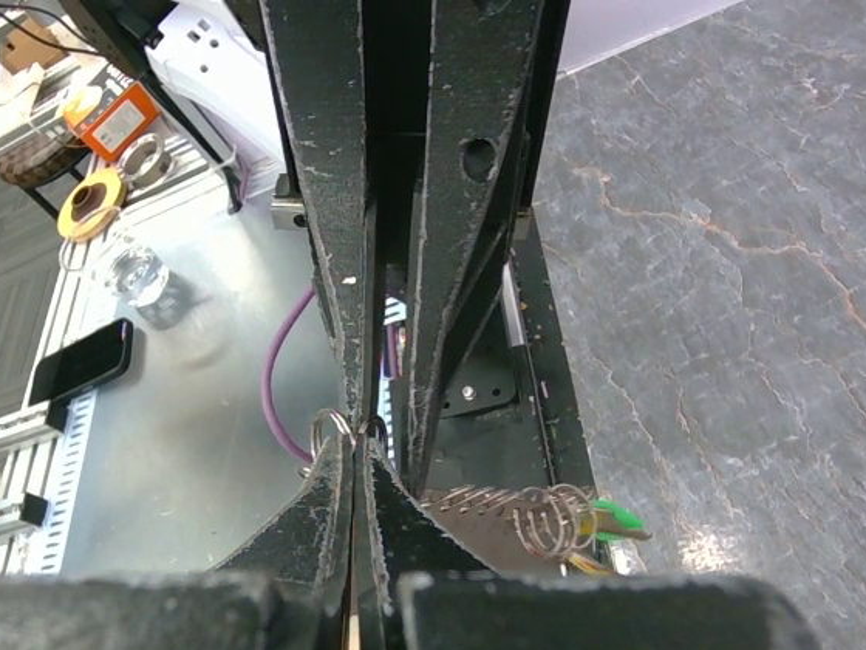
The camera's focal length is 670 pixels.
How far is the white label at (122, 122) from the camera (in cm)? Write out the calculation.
Physical size: about 7.4 cm
Opposite edges: (101, 144), (137, 108)
Apparent size = sqrt((137 - 101)^2 + (144 - 108)^2) = 51 px
Distance from the camera = focal length * physical size / apparent size = 670 * 7.4 / 51 = 97.2 cm
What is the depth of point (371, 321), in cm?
15.4
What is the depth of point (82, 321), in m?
0.819
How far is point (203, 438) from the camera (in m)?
0.631
